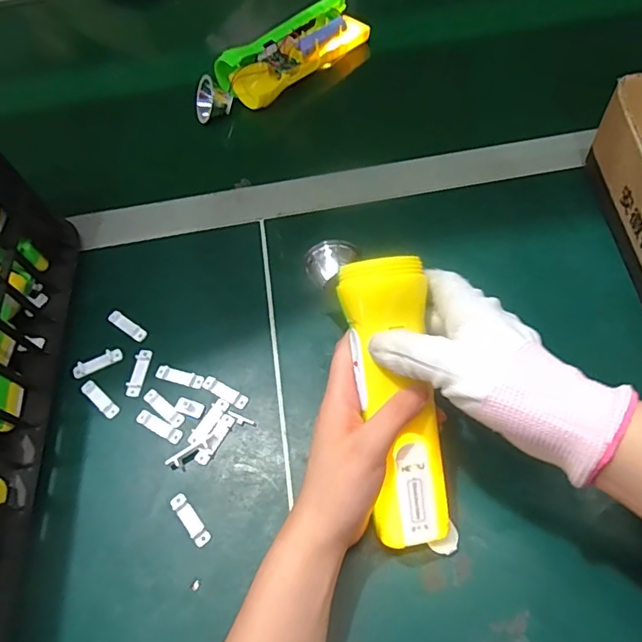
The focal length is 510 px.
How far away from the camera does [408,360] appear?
259 mm

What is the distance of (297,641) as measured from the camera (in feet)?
0.829

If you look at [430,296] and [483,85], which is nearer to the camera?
[430,296]

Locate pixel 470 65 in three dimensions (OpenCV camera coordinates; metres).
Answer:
(0.156, -0.267, 0.526)

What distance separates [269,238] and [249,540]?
240mm

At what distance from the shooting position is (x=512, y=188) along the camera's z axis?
0.439 m

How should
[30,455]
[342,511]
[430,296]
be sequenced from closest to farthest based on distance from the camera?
[342,511]
[430,296]
[30,455]

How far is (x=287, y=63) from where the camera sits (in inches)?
20.87

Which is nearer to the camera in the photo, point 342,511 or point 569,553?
point 342,511

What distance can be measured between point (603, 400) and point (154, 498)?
10.95 inches

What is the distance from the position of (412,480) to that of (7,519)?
0.840ft

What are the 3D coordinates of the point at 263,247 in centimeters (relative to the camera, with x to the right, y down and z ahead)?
(-4.8, -6.2, 43.3)

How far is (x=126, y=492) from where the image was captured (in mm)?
344

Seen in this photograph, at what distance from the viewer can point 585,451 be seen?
20.9 cm

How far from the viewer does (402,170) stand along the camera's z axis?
0.462 metres

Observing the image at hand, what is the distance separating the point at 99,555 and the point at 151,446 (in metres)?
0.073

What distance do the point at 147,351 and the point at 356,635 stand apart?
244 millimetres

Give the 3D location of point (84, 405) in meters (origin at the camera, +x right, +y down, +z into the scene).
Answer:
(-0.173, 0.062, 0.380)

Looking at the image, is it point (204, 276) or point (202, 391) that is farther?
point (204, 276)

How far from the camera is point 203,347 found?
0.391 metres

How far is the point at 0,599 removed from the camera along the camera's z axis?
31.3 centimetres

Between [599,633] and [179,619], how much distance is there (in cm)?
24.6

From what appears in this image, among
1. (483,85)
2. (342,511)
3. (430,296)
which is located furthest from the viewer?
(483,85)
